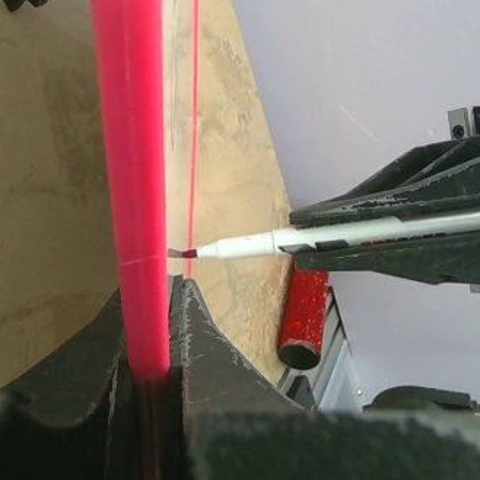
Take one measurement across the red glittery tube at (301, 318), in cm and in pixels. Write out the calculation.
True size ~ 4.2 cm
Opposite edges: (283, 316), (325, 322)
Apparent size = sqrt((325 - 283)**2 + (322 - 316)**2) = 42 px
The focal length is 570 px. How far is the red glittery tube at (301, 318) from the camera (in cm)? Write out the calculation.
Distance from the camera = focal length * true size / apparent size = 570 * 4.2 / 42 = 57.0 cm
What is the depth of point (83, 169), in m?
0.33
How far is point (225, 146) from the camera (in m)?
0.54
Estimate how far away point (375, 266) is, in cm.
20.3
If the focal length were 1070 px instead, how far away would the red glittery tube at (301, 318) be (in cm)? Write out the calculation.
Distance from the camera = focal length * true size / apparent size = 1070 * 4.2 / 42 = 107.0 cm
